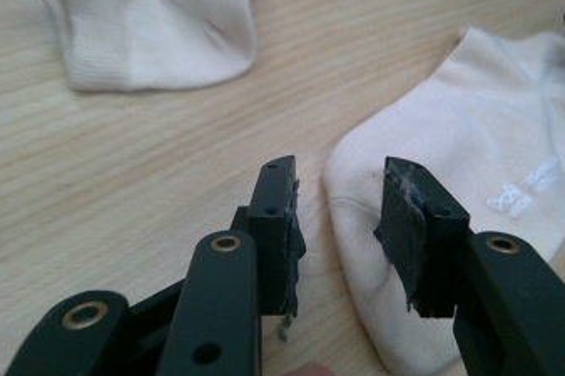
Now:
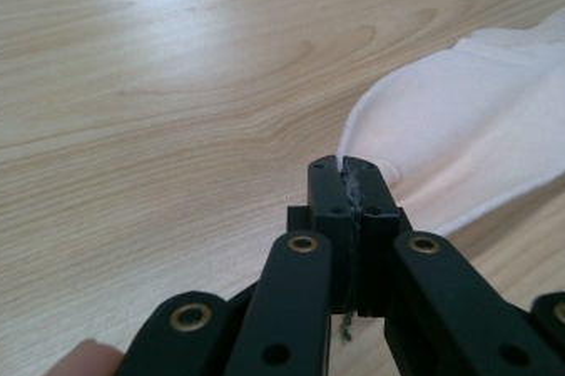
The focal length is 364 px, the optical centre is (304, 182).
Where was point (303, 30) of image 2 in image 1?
out of view
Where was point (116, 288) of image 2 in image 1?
out of view
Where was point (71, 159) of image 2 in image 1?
out of view
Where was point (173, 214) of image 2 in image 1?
out of view
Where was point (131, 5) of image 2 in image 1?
out of view
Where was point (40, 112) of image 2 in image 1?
out of view
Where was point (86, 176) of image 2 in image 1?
out of view
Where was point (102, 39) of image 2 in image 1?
out of view
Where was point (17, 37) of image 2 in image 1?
out of view
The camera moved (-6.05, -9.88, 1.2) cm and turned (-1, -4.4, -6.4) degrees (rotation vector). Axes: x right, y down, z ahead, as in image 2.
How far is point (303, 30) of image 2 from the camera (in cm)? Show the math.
Match in image 1: out of view, so can't triangulate
Depth by eye ~ 20.2 cm
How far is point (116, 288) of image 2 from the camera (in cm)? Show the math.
Match in image 1: out of view, so can't triangulate
Depth by eye ~ 12.2 cm
